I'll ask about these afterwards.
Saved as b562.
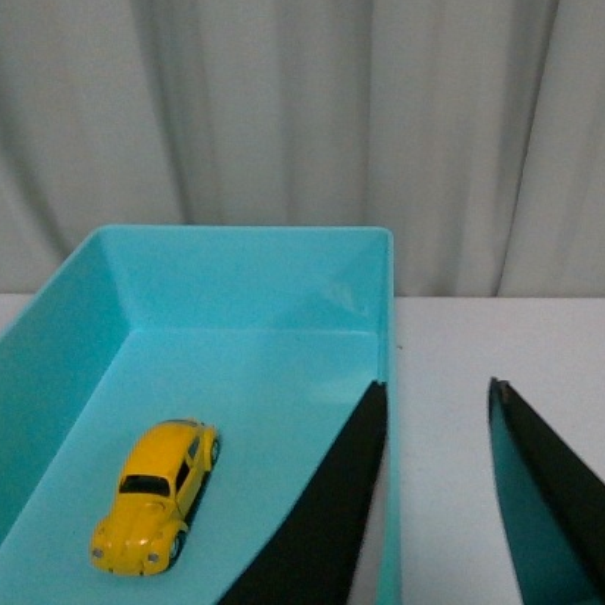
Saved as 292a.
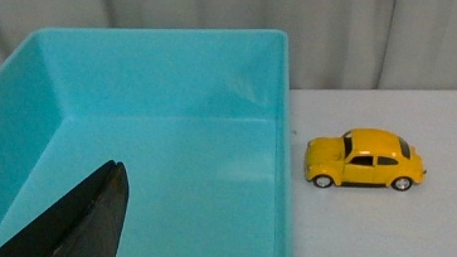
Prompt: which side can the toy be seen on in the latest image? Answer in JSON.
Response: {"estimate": "right"}

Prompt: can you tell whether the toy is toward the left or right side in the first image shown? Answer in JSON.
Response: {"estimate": "left"}

